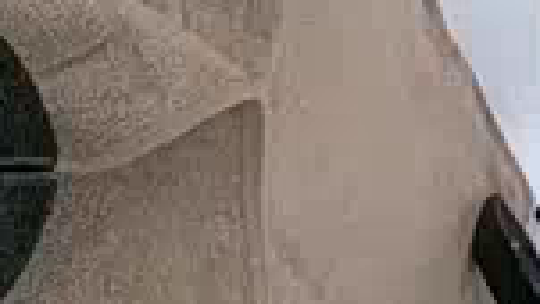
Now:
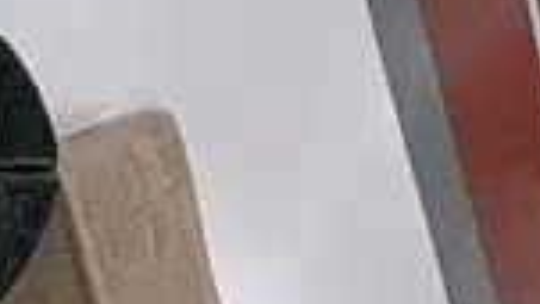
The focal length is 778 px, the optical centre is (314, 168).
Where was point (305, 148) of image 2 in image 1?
out of view
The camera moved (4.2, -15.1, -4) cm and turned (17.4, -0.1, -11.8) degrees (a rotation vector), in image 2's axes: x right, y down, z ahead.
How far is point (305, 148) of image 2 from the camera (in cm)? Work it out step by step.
Match in image 1: out of view, so can't triangulate
Estimated depth ≈ 47.3 cm
